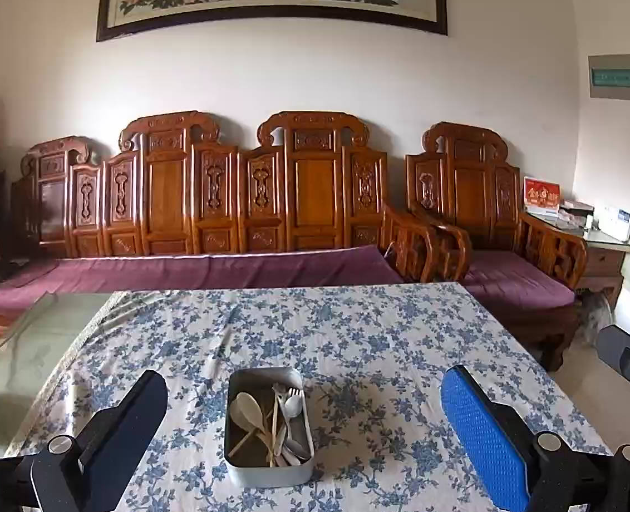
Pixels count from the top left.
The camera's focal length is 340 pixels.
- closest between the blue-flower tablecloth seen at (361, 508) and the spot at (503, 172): blue-flower tablecloth seen at (361, 508)
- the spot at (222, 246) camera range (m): 1.56
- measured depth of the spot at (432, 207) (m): 1.63
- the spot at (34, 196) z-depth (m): 1.41
